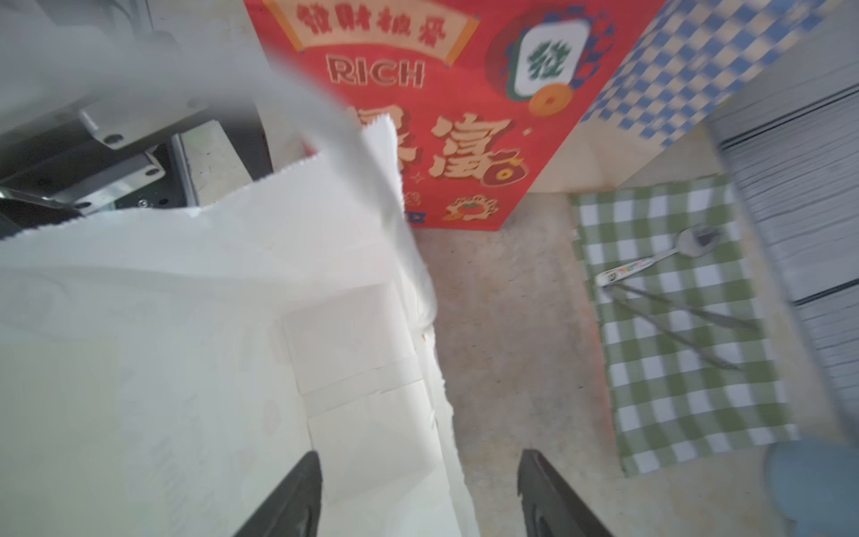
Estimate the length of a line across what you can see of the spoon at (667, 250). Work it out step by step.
Physical size ≈ 16.5 cm
Edges: (599, 273), (719, 233)
Size in the image = √((719 − 599)² + (273 − 233)²) = 126 px
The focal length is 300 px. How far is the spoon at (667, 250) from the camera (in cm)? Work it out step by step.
Distance = focal length × physical size / size in the image = 300 × 16.5 / 126 = 39.3 cm
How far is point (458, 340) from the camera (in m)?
0.362
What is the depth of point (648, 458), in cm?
34.2
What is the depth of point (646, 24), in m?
0.148
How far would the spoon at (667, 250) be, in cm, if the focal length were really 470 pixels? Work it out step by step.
Distance = focal length × physical size / size in the image = 470 × 16.5 / 126 = 61.5 cm
